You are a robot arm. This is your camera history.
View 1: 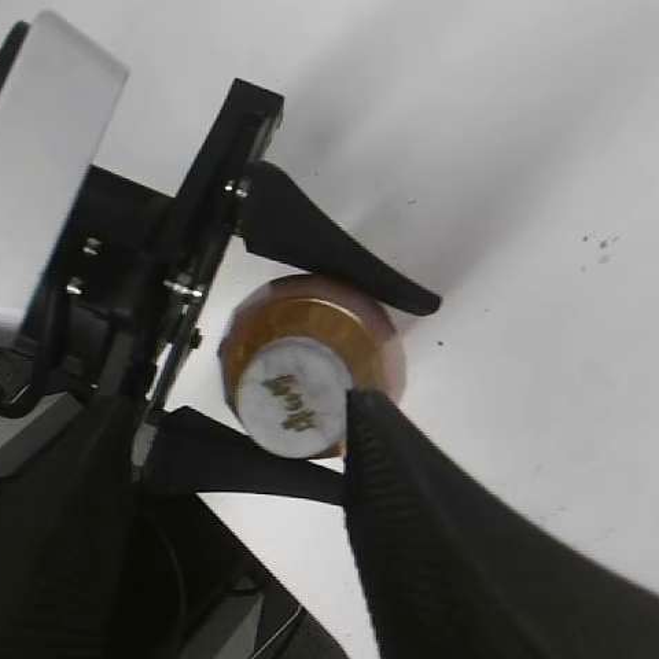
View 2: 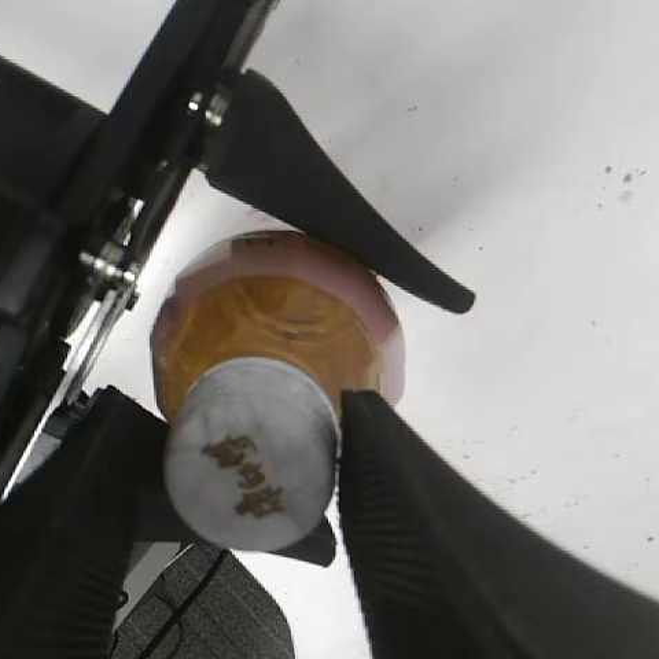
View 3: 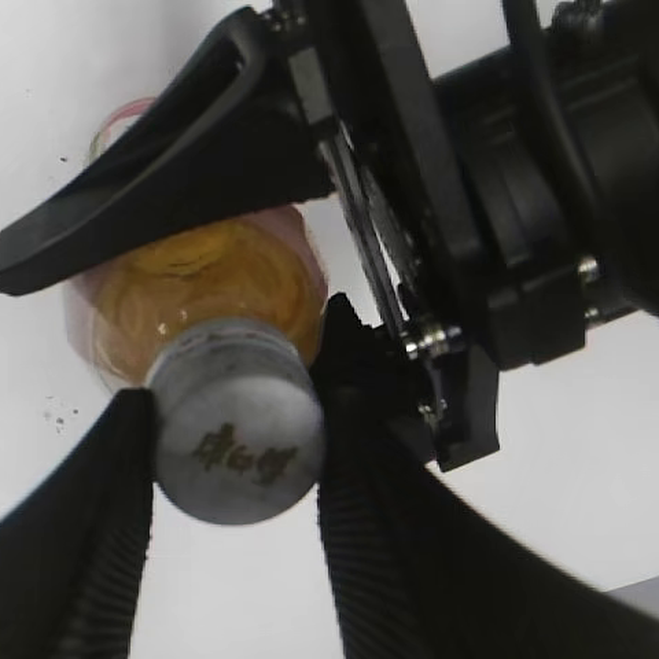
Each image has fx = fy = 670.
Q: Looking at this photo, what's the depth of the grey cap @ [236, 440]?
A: 10.8 cm
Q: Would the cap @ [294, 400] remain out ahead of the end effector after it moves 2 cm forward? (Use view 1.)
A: yes
